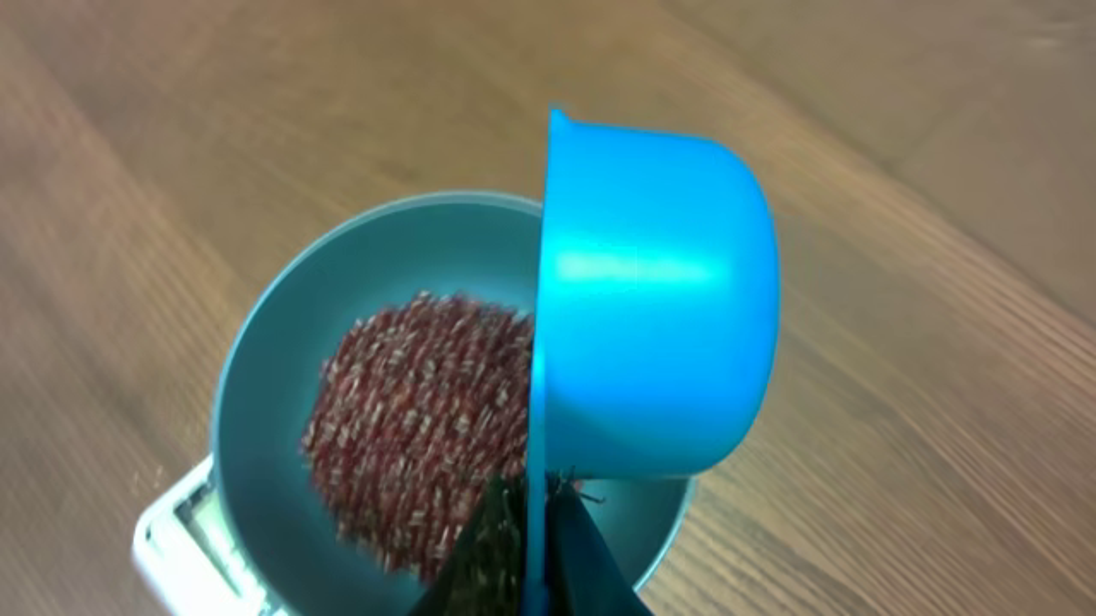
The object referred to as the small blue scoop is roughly 7.0 cm long.
